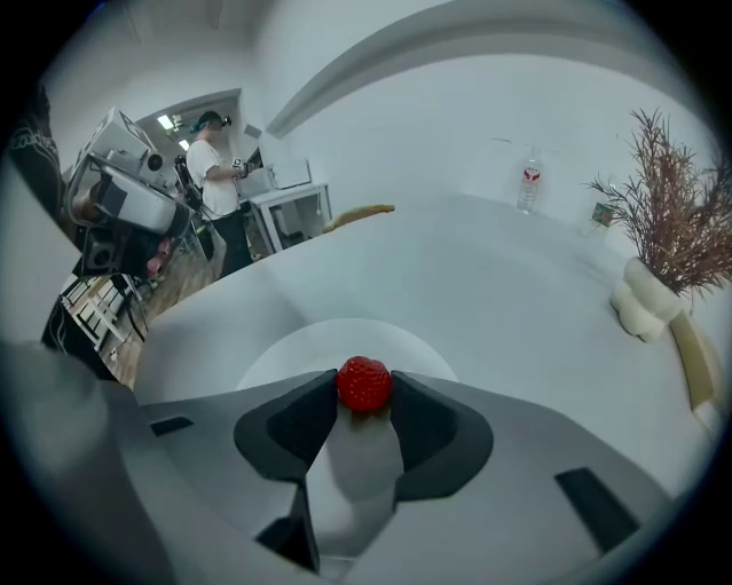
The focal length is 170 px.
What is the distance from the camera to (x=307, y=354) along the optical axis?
0.402 ft

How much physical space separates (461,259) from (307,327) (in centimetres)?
21.1

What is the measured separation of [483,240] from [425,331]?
23.4 cm

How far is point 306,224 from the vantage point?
1963 millimetres

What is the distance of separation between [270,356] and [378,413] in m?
0.090

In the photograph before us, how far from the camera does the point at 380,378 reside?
0.107m

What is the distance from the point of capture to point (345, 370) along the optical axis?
0.110 meters

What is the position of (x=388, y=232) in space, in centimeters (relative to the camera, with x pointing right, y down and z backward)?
(4.2, -10.9, -30.4)

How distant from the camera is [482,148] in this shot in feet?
1.458

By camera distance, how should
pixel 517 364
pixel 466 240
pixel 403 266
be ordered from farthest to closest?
pixel 466 240, pixel 403 266, pixel 517 364

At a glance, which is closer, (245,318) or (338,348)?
(338,348)

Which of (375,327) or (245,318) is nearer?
(375,327)

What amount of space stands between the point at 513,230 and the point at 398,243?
278mm

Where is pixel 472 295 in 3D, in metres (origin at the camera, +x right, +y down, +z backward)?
(0.111, 0.004, -0.164)

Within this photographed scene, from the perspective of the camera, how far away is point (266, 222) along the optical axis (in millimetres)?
1163

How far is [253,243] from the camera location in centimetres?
239.3

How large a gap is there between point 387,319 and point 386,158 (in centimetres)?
96.5

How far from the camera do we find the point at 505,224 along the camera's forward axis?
32.2 centimetres

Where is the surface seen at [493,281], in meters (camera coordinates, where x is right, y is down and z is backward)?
(0.151, -0.013, -0.179)

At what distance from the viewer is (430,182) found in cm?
68.3

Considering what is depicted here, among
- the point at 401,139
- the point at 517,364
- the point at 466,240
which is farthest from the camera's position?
the point at 401,139

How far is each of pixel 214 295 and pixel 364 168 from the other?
1067mm

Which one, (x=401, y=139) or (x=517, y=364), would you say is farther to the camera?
(x=401, y=139)
